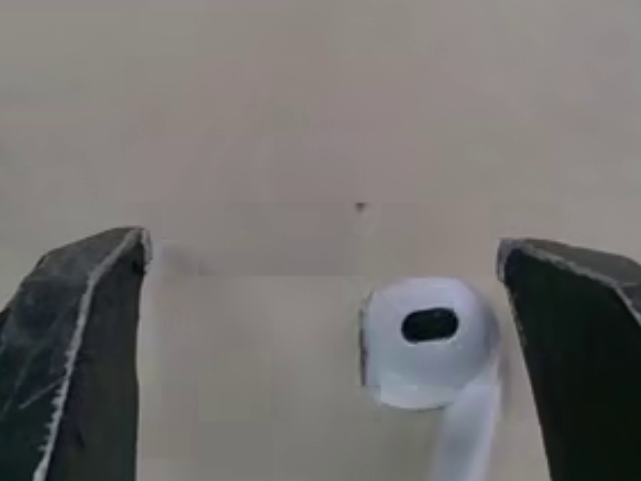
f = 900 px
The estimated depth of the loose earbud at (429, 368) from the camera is 11.2cm.
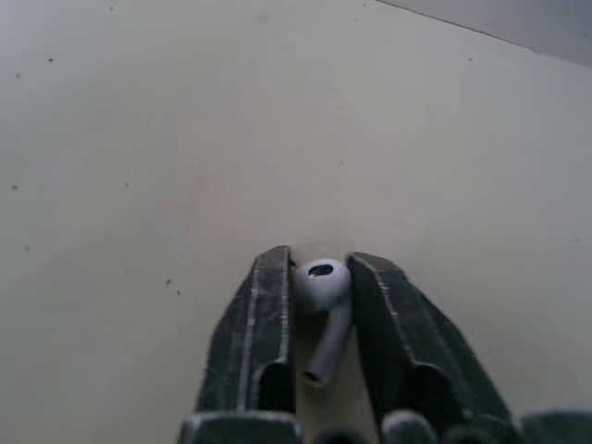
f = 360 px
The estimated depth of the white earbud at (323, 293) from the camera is 9.0cm.
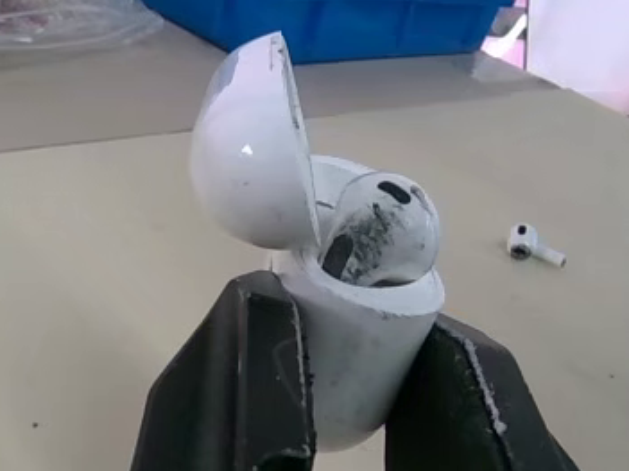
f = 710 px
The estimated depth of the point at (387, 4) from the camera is 53.4cm.
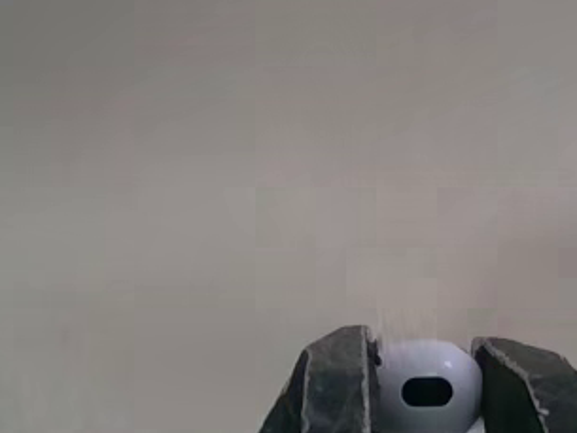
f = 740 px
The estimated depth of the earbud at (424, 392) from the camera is 9.1cm.
